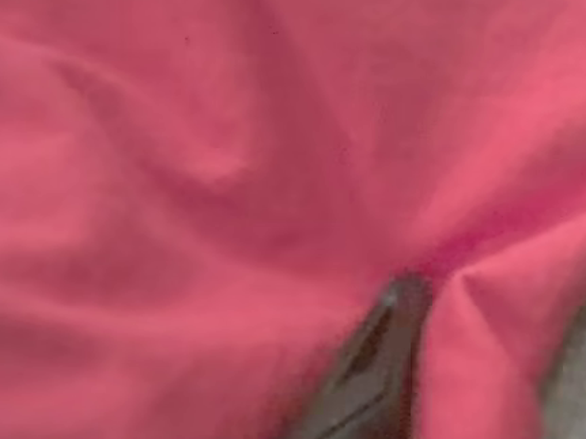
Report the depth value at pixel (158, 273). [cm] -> 10 centimetres.
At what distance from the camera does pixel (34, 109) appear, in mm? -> Around 103 millimetres.
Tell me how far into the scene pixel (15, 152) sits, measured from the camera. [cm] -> Approximately 10 centimetres.
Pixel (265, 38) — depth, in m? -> 0.11 metres, roughly.
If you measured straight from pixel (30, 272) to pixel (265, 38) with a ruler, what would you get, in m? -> Looks like 0.04 metres.
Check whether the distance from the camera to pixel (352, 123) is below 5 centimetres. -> no
